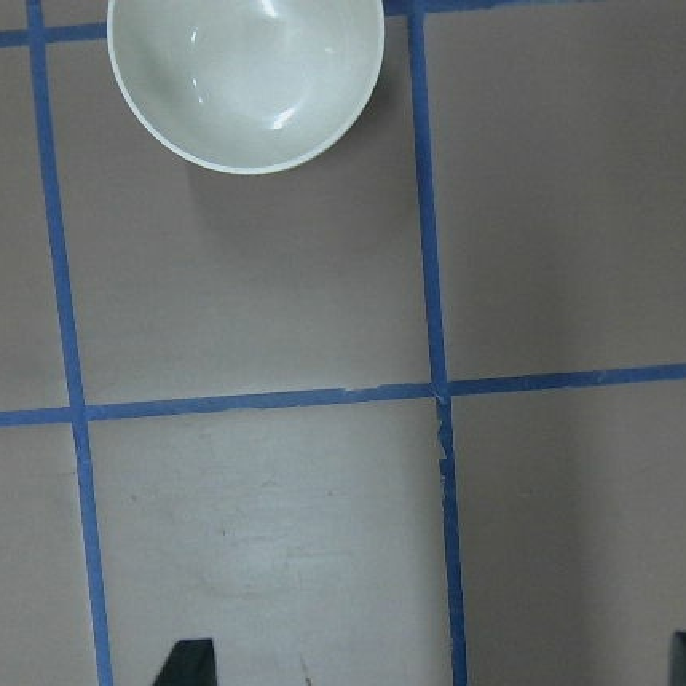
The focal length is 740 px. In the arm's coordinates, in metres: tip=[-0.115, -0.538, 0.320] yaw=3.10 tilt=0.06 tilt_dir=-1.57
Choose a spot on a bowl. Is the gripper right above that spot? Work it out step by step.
Bowl: pixel (246, 86)
Going straight down, the gripper lands at: (405, 446)
Error right in the picture ≈ -0.097 m
Error up in the picture ≈ 0.230 m
Picture right, in the arm's axes = (cos(yaw), sin(yaw)) = (cos(3.10), sin(3.10)) = (-0.999, 0.042)
Picture up, in the arm's axes = (-sin(yaw), cos(yaw)) = (-0.042, -0.999)
Move = error right * picture right + error up * picture up = -0.097 * (-0.999, 0.042) + 0.230 * (-0.042, -0.999) = (0.087, -0.234) m
Goal = tip + move = (-0.115, -0.538) + (0.087, -0.234) = (-0.028, -0.772) m
Length of the move = sqrt(0.087^2 + (-0.234)^2) = 0.250 m
Lined up (within 0.02 m)? 0.250 >= 0.02, so no
